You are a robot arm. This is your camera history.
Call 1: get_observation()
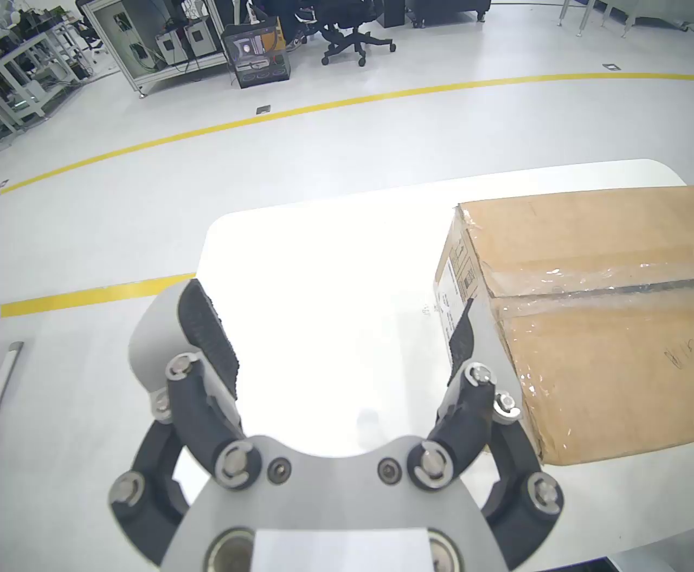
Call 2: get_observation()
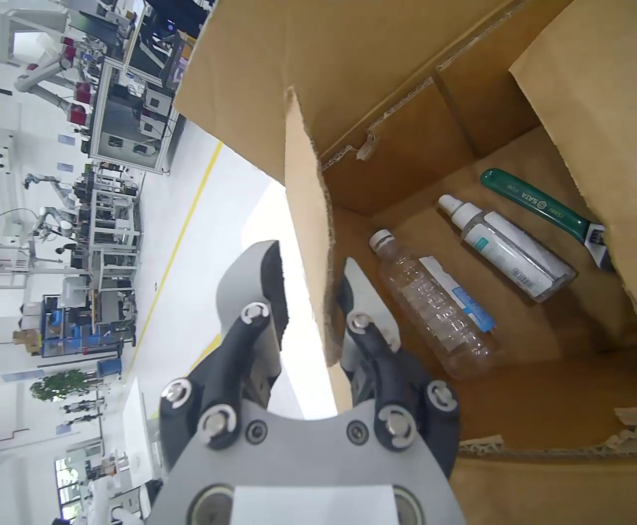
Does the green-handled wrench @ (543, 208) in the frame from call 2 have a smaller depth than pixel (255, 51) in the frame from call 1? yes
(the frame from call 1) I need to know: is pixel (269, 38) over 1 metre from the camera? yes
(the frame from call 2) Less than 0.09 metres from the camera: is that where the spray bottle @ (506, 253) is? no
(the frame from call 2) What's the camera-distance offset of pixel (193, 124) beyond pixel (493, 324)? 2.39 metres
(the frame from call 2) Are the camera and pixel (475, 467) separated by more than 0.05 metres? yes
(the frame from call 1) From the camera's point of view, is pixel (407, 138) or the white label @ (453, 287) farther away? pixel (407, 138)
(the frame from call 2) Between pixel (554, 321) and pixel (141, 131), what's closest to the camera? pixel (554, 321)
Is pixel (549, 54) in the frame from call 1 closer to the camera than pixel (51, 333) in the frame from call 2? yes
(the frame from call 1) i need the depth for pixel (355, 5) 1.93 metres
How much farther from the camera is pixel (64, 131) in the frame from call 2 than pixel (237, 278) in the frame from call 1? 3.75 metres
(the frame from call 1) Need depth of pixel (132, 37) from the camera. 2.19 metres
